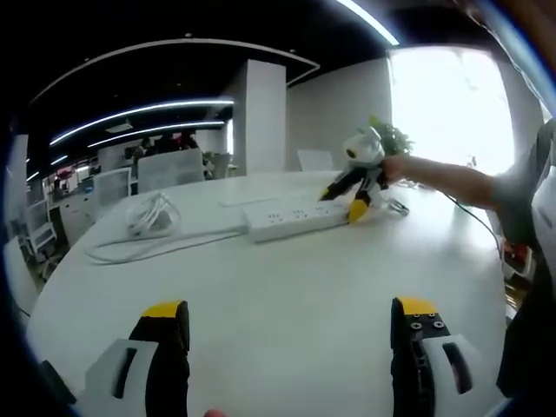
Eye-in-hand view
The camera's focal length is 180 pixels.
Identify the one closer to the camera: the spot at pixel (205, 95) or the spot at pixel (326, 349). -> The spot at pixel (326, 349), by the look of it.
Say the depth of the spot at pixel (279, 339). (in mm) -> I'd say 114 millimetres.
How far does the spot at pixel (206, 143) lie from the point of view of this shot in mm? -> It's about 4026 millimetres away.
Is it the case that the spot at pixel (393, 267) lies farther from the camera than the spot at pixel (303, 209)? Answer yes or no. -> No
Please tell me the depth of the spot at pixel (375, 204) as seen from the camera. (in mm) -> Close to 417 millimetres.
